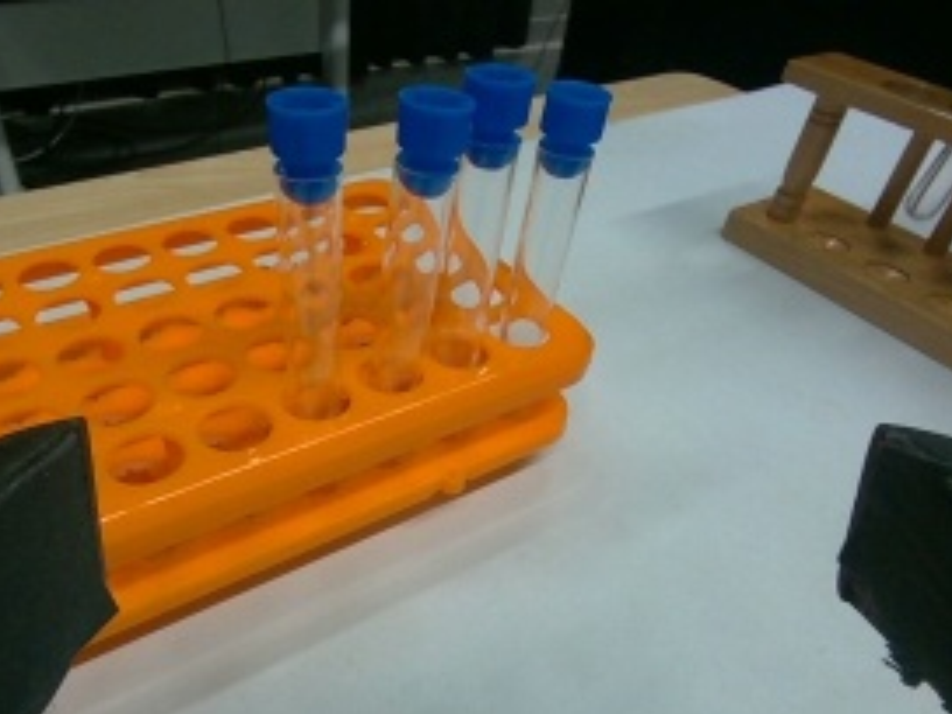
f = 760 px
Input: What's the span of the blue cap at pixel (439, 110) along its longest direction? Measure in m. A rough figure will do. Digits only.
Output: 0.02
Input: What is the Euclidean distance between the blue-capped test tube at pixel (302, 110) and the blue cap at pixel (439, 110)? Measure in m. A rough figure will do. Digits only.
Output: 0.03
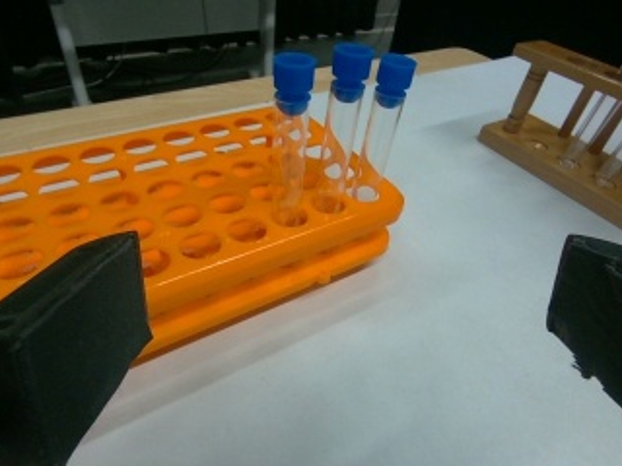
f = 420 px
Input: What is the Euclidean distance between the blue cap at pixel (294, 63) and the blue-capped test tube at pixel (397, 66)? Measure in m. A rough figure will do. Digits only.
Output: 0.05
